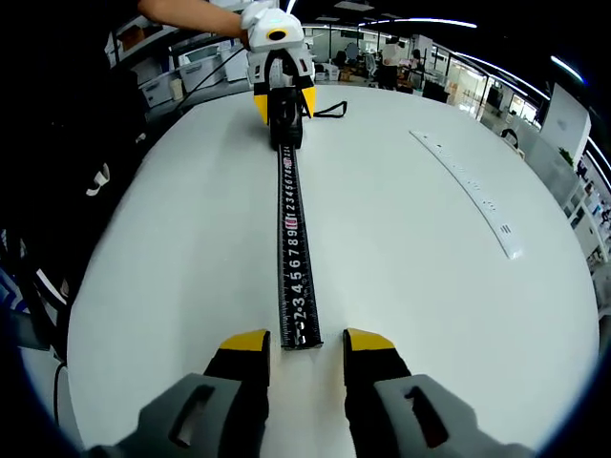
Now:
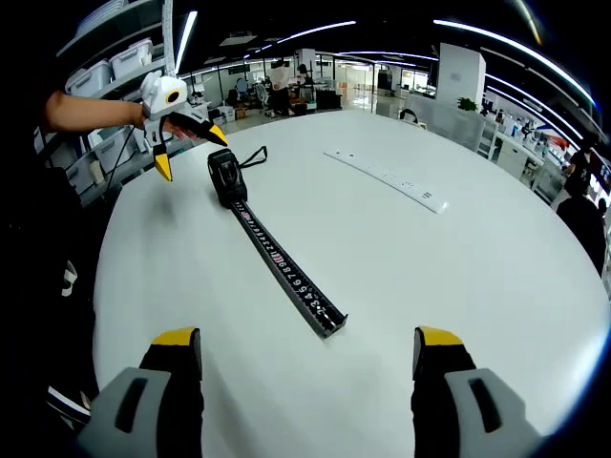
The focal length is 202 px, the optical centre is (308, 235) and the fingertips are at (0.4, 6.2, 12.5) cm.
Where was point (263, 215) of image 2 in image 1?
[308, 169]
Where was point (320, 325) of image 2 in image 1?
[285, 334]
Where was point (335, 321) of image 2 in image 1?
[307, 338]
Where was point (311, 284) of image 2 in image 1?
[309, 275]
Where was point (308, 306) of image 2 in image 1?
[288, 302]
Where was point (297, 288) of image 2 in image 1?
[289, 272]
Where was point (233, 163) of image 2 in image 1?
[294, 103]
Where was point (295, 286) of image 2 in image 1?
[289, 268]
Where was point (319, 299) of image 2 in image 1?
[306, 298]
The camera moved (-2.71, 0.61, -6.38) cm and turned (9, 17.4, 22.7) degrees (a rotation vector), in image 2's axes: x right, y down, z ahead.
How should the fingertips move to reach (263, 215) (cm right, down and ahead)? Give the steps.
Same point in image 1: (308, 169)
Lens distortion: small
Without the rotation = (308, 169) rotated by (-9, -17.4, -22.7) degrees = (227, 217)
Disparity in x = 227 - 263 = -36 px
Pixels from centre = 227 - 308 = -81 px
Depth = (focal length * move right - pixels from centre * move ahead) / disparity = (202 * (-2.71) - (-81) * (-6.38)) / (-36) = (-547.42 - 516.78) / (-36) = -1064.2 / (-36) = 29.6 cm
Right of the camera ~ -6.8 cm
Down from the camera ~ -3.0 cm
Offset = (right, down, depth) - fingertips = (-6.8, -3.0, 29.6) - (0.4, 6.2, 12.5) = (-7.2, -9.2, 17.1) cm
Between the fingers? no
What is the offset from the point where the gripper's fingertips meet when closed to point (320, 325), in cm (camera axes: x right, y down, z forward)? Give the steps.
Same point in image 1: (285, 334)
Lens distortion: small
Without the rotation = (285, 334) rotated by (-9, -17.4, -22.7) degrees = (270, 398)
Disparity in y = 398 - 325 = 73 px
Pixels from centre = 398 - 235 = 163 px
Depth = (focal length * move down - pixels from centre * move ahead) / disparity = (202 * 0.61 - 163 * (-6.38)) / 73 = (123.22 - (-1039.94)) / 73 = 1163.16 / 73 = 15.9 cm
Right of the camera ~ 1.0 cm
Down from the camera ~ 7.7 cm
Offset = (right, down, depth) - fingertips = (1.0, 7.7, 15.9) - (0.4, 6.2, 12.5) = (0.6, 1.5, 3.4) cm
Between the fingers? no
